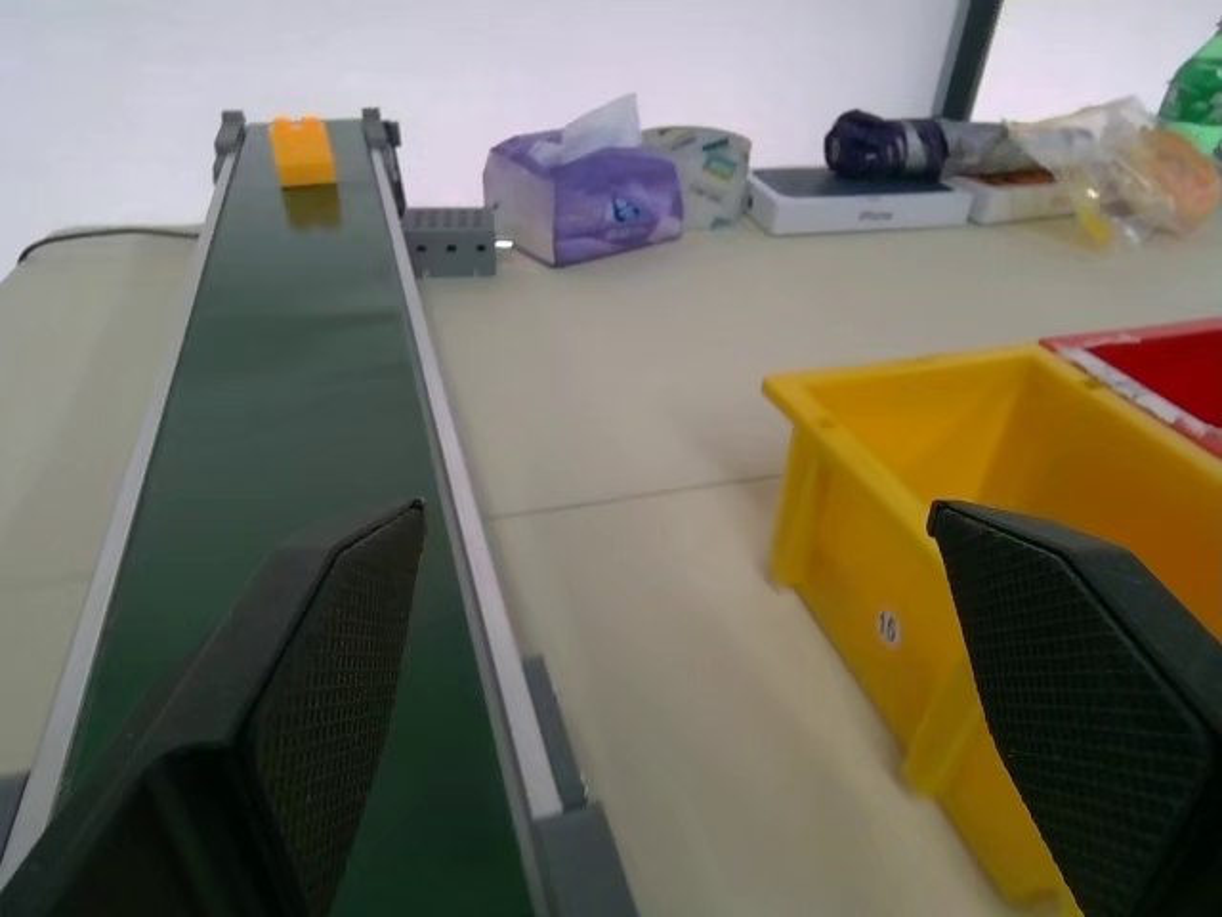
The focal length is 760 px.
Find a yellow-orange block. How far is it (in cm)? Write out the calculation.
Location: (302, 157)
Edge pixels: (272, 154), (331, 149)
Span in pixels = √((331 - 272)² + (154 - 149)²) = 59 px
Physical span ≈ 3.3 cm
Distance from the camera = focal length · physical span / span in pixels = 760 · 3.3 / 59 = 42.5 cm
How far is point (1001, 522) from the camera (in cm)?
8.8
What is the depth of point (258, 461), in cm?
21.2
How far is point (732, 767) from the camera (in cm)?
21.6
